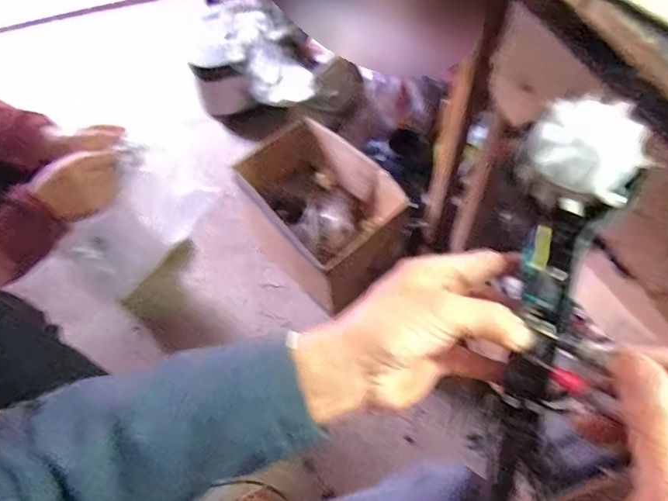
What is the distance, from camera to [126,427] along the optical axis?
0.942 feet

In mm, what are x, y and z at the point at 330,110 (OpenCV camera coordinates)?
(-10, -390, 1311)

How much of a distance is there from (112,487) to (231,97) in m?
1.30

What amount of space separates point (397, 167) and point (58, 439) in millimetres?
1072

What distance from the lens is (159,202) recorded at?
2.422ft

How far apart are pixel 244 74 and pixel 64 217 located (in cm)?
79.4

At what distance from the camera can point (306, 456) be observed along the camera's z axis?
0.97 meters

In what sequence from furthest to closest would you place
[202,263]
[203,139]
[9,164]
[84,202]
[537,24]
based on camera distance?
[203,139] → [202,263] → [9,164] → [84,202] → [537,24]

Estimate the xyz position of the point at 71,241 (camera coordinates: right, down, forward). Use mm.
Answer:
(-393, -14, 713)

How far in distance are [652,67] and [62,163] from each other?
703mm

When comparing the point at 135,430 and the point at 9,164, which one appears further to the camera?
the point at 9,164

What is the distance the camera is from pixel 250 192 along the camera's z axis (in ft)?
3.61

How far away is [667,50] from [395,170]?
2.960 feet

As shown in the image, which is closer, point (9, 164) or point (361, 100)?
point (9, 164)

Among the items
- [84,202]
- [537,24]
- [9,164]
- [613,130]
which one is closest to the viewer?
[613,130]

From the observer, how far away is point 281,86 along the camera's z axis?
1287mm

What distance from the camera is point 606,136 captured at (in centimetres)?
27.3

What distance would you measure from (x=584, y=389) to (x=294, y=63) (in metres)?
1.23

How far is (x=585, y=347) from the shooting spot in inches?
9.94

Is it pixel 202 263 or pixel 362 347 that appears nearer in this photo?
pixel 362 347

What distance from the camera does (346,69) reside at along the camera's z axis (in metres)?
1.23

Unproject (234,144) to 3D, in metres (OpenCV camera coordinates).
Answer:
(-0.332, -0.355, 1.586)

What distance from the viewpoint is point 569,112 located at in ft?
0.91
